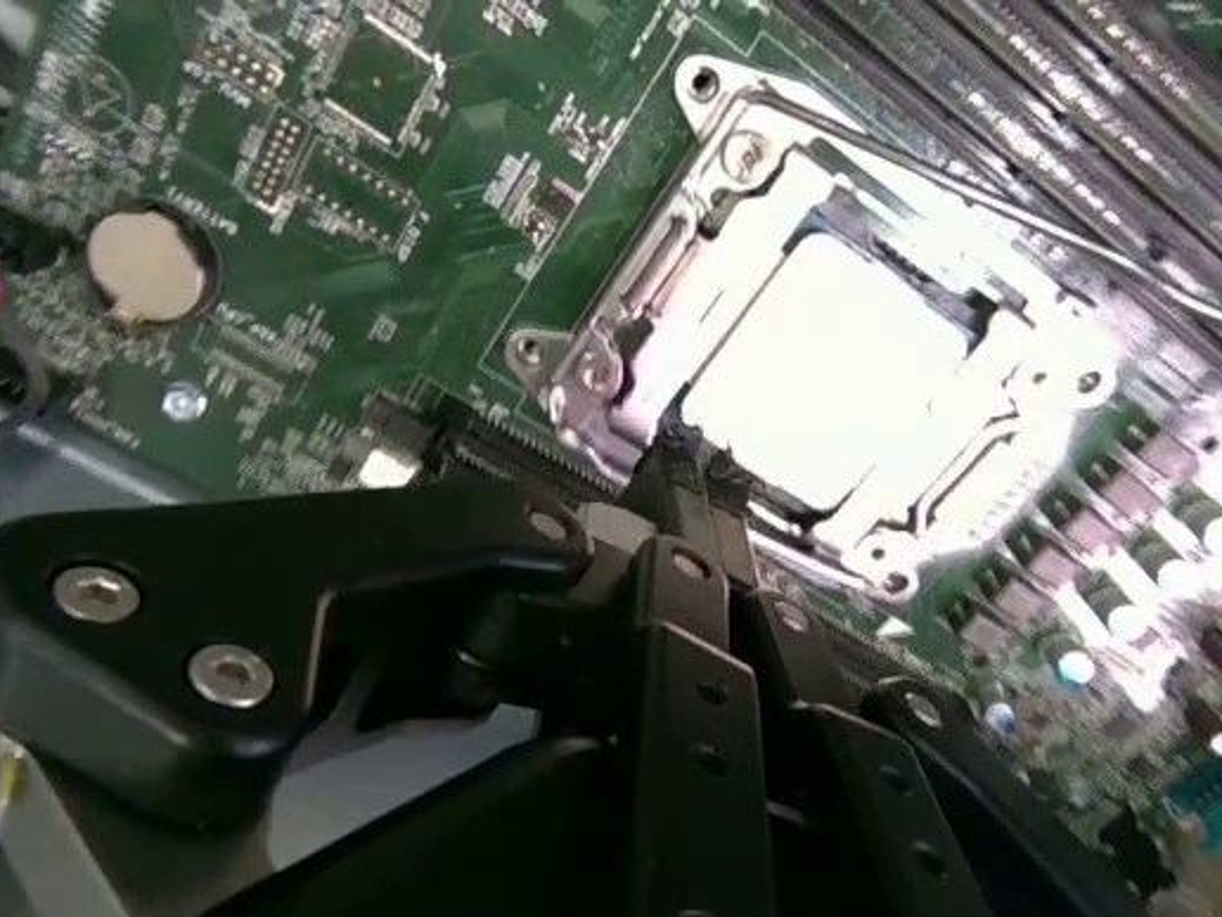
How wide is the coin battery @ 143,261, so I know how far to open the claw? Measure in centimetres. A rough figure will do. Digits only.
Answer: 2
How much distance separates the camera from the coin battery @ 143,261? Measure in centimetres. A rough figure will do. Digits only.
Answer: 17
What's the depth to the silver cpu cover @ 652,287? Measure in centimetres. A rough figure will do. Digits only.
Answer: 17
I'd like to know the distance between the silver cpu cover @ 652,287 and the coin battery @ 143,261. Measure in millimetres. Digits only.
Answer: 91
